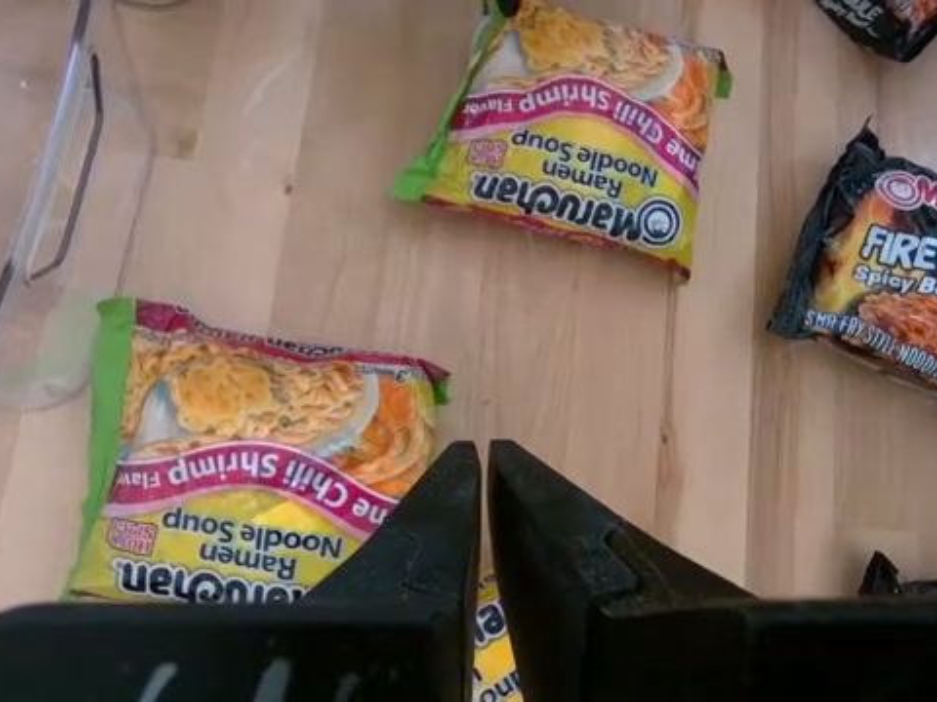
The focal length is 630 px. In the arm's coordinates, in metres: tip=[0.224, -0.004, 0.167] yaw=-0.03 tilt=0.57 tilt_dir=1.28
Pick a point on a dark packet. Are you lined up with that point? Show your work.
Dark packet: at (891, 39)
Spot straight below the gripper: (391, 475)
Offset right in the picture ≈ 0.257 m
Offset up in the picture ≈ 0.226 m
Picture right, in the arm's axes = (cos(yaw), sin(yaw)) = (cos(-0.03), sin(-0.03)) = (1.000, -0.030)
Picture up, in the arm's axes = (-sin(yaw), cos(yaw)) = (0.030, 1.000)
Move = offset right × picture right + offset up × picture up = 0.257 × (1.000, -0.030) + 0.226 × (0.030, 1.000) = (0.264, 0.218) m
Goal = tip + move = (0.224, -0.004) + (0.264, 0.218) = (0.488, 0.214) m
Length of the move = √(0.264² + 0.218²) = 0.342 m
Lined up (within 0.02 m)? 0.342 ≥ 0.02, so no
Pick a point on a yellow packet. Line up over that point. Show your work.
Yellow packet: at (567, 149)
Spot straight below the gripper: (391, 475)
Offset right in the picture ≈ 0.069 m
Offset up in the picture ≈ 0.138 m
Picture right, in the arm's axes = (cos(yaw), sin(yaw)) = (cos(-0.03), sin(-0.03)) = (1.000, -0.030)
Picture up, in the arm's axes = (-sin(yaw), cos(yaw)) = (0.030, 1.000)
Move = offset right × picture right + offset up × picture up = 0.069 × (1.000, -0.030) + 0.138 × (0.030, 1.000) = (0.073, 0.136) m
Goal = tip + move = (0.224, -0.004) + (0.073, 0.136) = (0.297, 0.132) m
Length of the move = √(0.073² + 0.136²) = 0.154 m
Lined up to begin with (within 0.02 m)? 0.154 ≥ 0.02, so no
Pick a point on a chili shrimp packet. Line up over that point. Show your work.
Chili shrimp packet: at (262, 435)
Spot straight below the gripper: (391, 475)
Offset right in the picture ≈ -0.052 m
Offset up in the picture ≈ 0.014 m
Picture right, in the arm's axes = (cos(yaw), sin(yaw)) = (cos(-0.03), sin(-0.03)) = (1.000, -0.030)
Picture up, in the arm's axes = (-sin(yaw), cos(yaw)) = (0.030, 1.000)
Move = offset right × picture right + offset up × picture up = -0.052 × (1.000, -0.030) + 0.014 × (0.030, 1.000) = (-0.052, 0.016) m
Goal = tip + move = (0.224, -0.004) + (-0.052, 0.016) = (0.172, 0.012) m
Length of the move = √((-0.052)² + 0.016²) = 0.054 m
Lined up to begin with (within 0.02 m)? 0.054 ≥ 0.02, so no
